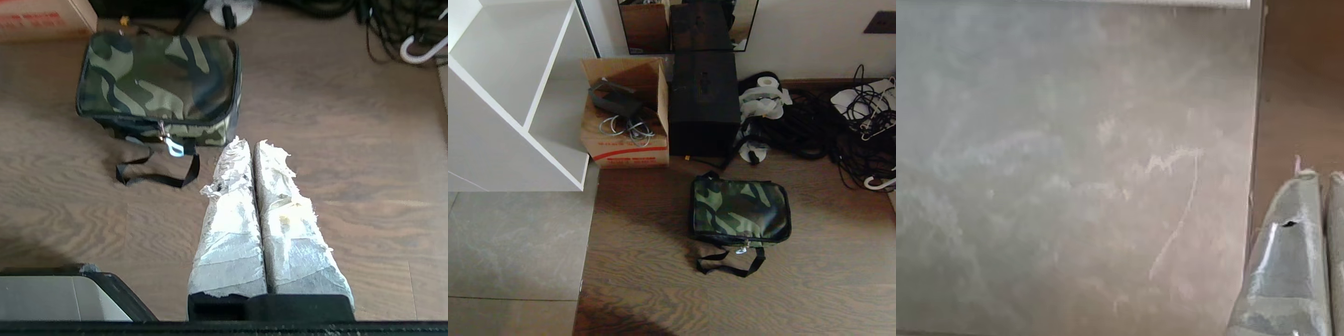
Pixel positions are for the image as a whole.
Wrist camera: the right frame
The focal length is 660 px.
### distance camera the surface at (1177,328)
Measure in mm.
696 millimeters

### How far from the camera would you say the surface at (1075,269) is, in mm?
746 millimeters

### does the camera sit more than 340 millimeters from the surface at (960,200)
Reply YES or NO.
YES

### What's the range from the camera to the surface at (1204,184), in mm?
756 millimeters

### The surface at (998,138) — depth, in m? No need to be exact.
0.83 meters

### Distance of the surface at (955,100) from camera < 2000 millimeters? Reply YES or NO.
YES

